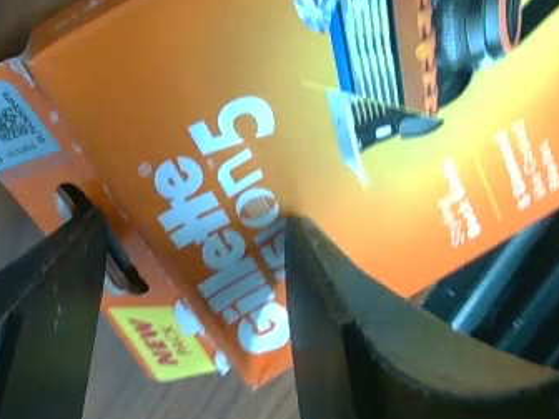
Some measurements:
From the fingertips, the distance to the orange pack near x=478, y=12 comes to 0.08 metres.
